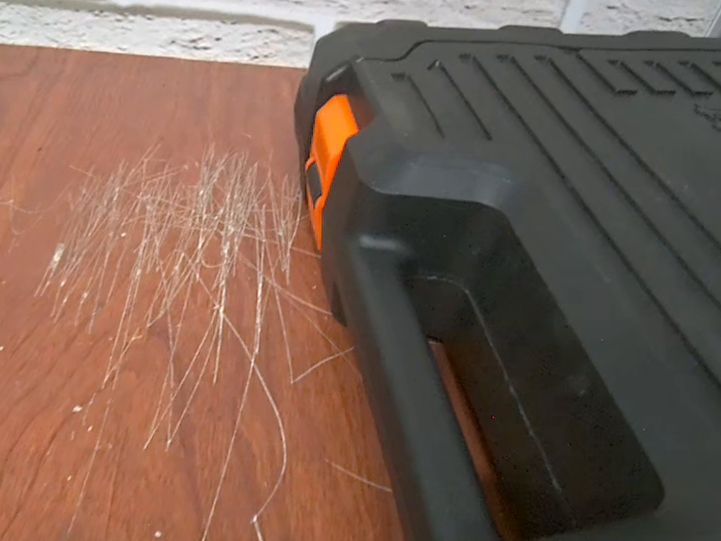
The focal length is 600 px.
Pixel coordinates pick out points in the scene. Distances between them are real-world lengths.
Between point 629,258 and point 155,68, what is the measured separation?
313mm

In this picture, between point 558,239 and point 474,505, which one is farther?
point 558,239

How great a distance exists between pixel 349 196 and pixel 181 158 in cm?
13.8

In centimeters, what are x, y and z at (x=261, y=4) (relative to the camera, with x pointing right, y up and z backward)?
(-7.5, 17.6, -44.3)

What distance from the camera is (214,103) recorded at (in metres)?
0.367

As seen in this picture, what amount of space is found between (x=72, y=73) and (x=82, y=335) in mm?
217

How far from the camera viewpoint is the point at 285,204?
30.6cm

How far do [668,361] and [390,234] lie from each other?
0.097 m

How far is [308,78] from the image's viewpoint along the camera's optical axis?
12.04 inches

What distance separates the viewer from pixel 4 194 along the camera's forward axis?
276 millimetres

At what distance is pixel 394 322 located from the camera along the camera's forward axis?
0.665 feet

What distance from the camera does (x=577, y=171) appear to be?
8.97 inches

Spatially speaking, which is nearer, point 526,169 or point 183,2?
point 526,169

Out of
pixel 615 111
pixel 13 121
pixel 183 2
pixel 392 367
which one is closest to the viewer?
pixel 392 367

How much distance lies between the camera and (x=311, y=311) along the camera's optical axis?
0.829 ft

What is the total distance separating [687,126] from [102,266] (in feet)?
0.797

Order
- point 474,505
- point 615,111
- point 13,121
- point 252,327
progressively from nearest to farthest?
point 474,505, point 252,327, point 615,111, point 13,121

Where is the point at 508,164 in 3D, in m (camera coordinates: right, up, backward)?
(0.047, 0.032, -0.217)

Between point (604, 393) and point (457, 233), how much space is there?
0.270ft

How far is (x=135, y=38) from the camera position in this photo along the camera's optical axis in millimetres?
439

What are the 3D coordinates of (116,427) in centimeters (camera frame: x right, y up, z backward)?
(-8.6, -5.1, -19.6)

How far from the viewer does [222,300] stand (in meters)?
0.249

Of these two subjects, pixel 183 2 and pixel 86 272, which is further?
pixel 183 2
